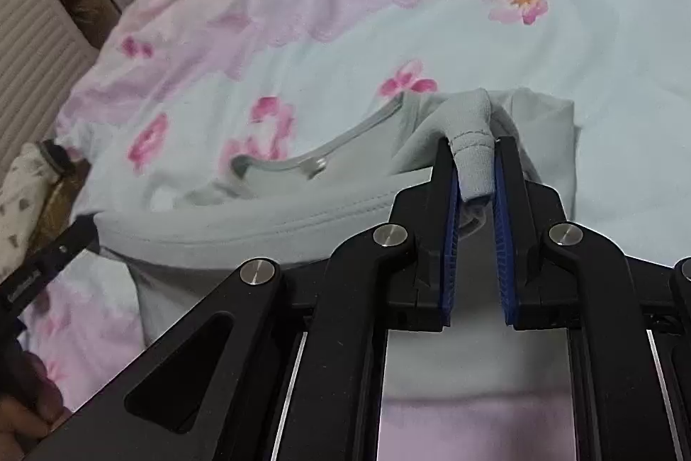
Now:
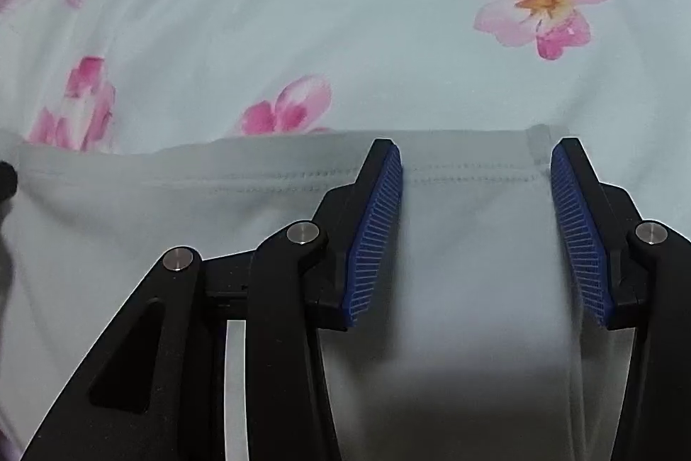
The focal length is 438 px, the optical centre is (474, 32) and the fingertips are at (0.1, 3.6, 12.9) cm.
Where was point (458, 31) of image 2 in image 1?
[480, 23]
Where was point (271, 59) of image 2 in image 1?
[388, 60]
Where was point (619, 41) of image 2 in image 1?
[563, 7]
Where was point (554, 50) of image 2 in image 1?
[531, 19]
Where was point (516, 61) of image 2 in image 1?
[511, 30]
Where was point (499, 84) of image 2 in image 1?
[504, 42]
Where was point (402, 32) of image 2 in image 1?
[452, 30]
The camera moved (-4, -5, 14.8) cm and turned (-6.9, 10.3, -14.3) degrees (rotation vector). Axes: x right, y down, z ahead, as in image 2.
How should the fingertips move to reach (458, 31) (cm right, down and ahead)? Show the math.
Match in image 1: (480, 23)
Lens distortion: small
With the camera's turn undone = (480, 23) rotated by (6.9, -10.3, 14.3) degrees = (410, -38)
Parallax in y = -38 - 31 = -69 px
Pixels from centre = -38 - 32 = -70 px
Depth = (focal length × move down - pixels from centre × move ahead) / parallax = (438 × (-5) - (-70) × 14.8) / (-69) = (-2190 - (-1036)) / (-69) = -1154 / (-69) = 16.7 cm
Right of the camera = (x - centre x) × depth / focal length = (458 - 474) × 16.7 / 438 = -0.6 cm
Down from the camera = (y - centre y) × depth / focal length = (31 - 32) × 16.7 / 438 = 0.0 cm
From the fingertips = (right, down, depth) - fingertips = (-0.6, 0.0, 16.7) - (0.1, 3.6, 12.9) = (-0.7, -3.6, 3.8) cm
Between the fingers? no
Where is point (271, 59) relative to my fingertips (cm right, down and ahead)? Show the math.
Match in image 1: (388, 60)
Lens distortion: noticeable, but triangulation still works here
With the camera's turn undone = (388, 60) rotated by (6.9, -10.3, 14.3) degrees = (305, -26)
Parallax in y = -26 - 59 = -85 px
Pixels from centre = -26 - 32 = -58 px
Depth = (focal length × move down - pixels from centre × move ahead) / parallax = (438 × (-5) - (-58) × 14.8) / (-85) = (-2190 - (-858.4)) / (-85) = -1331.6 / (-85) = 15.7 cm
Right of the camera ≈ -8.0 cm
Down from the camera ≈ 1.1 cm
From the fingertips = (right, down, depth) - fingertips = (-8.0, 1.1, 15.7) - (0.1, 3.6, 12.9) = (-8.1, -2.5, 2.8) cm
Between the fingers? no
